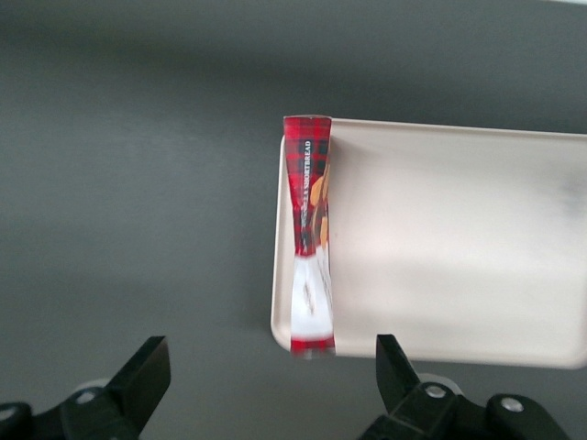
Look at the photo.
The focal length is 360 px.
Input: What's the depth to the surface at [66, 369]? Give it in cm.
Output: 43.2 centimeters
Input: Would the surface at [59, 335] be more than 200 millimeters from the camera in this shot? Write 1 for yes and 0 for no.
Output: 1
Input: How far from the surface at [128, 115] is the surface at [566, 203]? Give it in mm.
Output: 515 millimeters
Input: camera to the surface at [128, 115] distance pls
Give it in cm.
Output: 40.8 centimeters
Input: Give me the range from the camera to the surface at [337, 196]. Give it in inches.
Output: 16.2 inches
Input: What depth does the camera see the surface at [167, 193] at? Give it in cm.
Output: 41.4 centimeters
